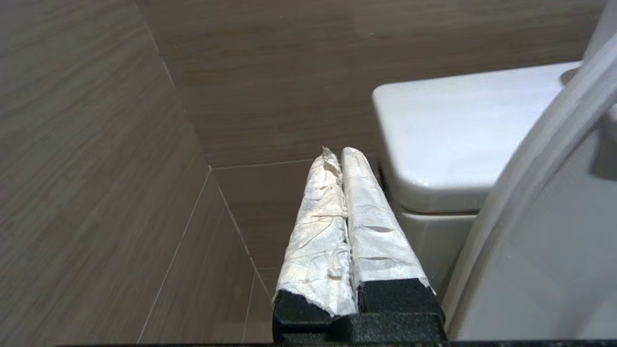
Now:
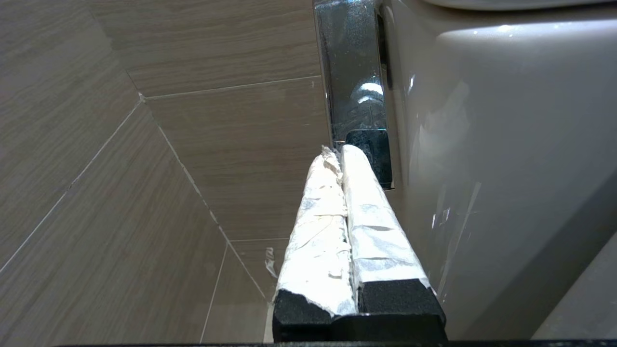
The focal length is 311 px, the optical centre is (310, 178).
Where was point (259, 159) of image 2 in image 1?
[288, 209]
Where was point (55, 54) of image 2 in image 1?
[178, 155]
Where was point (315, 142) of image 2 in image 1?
hidden
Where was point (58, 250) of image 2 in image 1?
[182, 281]
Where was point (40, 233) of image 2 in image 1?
[176, 271]
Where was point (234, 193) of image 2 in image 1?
[265, 233]
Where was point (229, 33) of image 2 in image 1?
[278, 131]
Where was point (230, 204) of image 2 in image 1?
[261, 240]
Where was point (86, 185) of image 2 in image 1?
[190, 237]
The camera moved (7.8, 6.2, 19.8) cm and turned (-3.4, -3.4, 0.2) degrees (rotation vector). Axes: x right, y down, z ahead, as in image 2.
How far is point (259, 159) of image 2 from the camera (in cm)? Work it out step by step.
In image 1: (288, 209)
Lens distortion: small
Without the rotation = (288, 209) rotated by (3.4, 3.4, -0.2) degrees = (307, 190)
Disparity in x = 307 - 259 = 48 px
Pixels from centre = 307 - 310 = -3 px
Depth = (focal length × move right - pixels from centre × move ahead) / disparity = (311 × 7.8 - (-3) × 19.8) / 48 = (2425.8 - (-59.4)) / 48 = 2485.2 / 48 = 51.8 cm
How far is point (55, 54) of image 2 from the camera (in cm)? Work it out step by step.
In image 1: (178, 155)
Lens distortion: too large to triangulate
Depth ≈ 31.3 cm
